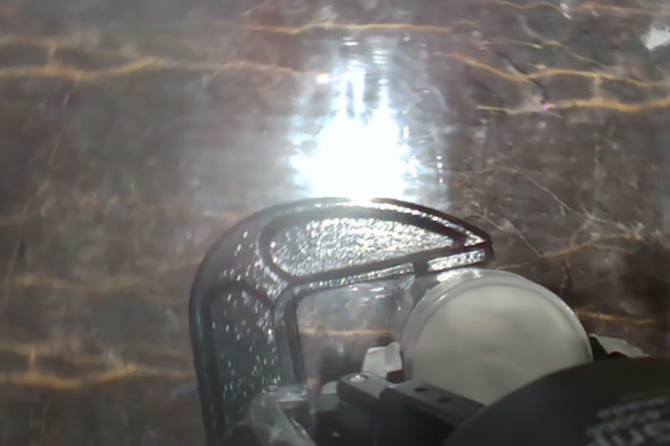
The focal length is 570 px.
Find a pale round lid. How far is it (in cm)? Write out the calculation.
Position in the image: (494, 332)
Opposite edges: (406, 368), (563, 302)
Apparent size = √((563 − 406)² + (368 − 302)²) = 170 px
Real size ≈ 6.0 cm
Distance from the camera = focal length × real size ÷ apparent size = 570 × 6.0 ÷ 170 = 20.1 cm
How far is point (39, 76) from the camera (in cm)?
27.1
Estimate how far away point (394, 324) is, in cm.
27.2
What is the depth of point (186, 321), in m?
0.270
